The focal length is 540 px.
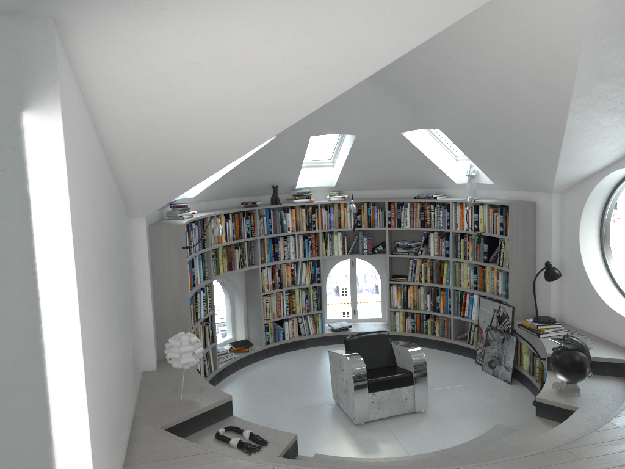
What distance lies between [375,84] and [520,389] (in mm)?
3729

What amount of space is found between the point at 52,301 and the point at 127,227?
2287 millimetres

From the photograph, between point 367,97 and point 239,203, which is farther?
point 239,203

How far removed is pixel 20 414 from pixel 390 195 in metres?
5.98

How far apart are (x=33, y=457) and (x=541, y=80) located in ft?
12.4

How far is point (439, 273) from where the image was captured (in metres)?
7.33

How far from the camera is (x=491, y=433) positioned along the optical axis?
478cm

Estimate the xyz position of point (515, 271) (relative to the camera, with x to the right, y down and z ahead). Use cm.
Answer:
(236, 62, 630)

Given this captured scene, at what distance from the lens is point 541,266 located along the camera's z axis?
6.28m

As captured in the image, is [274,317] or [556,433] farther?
[274,317]

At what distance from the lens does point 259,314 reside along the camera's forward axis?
7.25 metres

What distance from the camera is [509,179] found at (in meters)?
6.34

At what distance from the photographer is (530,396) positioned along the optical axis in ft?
19.3

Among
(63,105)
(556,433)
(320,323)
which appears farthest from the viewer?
(320,323)

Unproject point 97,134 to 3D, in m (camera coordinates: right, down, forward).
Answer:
(-1.34, -0.52, 3.38)

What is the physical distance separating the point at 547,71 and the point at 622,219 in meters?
31.4

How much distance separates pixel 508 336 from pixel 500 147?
2.25m

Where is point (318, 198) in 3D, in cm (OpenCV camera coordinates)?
(8, -29, 784)

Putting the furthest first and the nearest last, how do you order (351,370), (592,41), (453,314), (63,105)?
(453,314) → (351,370) → (592,41) → (63,105)

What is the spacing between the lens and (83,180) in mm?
2802

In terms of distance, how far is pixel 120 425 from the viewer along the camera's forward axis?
11.6 feet

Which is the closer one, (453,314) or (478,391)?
(478,391)

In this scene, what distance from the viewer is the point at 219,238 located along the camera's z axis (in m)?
6.63
